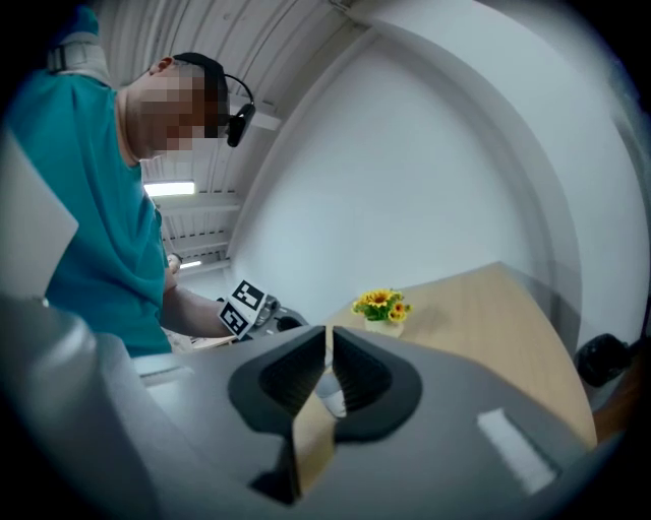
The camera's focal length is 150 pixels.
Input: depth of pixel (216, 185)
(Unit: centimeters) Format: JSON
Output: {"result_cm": 196}
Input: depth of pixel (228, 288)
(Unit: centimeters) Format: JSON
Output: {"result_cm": 431}
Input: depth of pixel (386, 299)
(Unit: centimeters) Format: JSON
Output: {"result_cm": 44}
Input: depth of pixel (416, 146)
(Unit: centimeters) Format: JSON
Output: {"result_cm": 68}
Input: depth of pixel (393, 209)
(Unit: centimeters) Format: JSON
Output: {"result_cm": 87}
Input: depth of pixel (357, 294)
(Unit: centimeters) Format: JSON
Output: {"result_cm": 119}
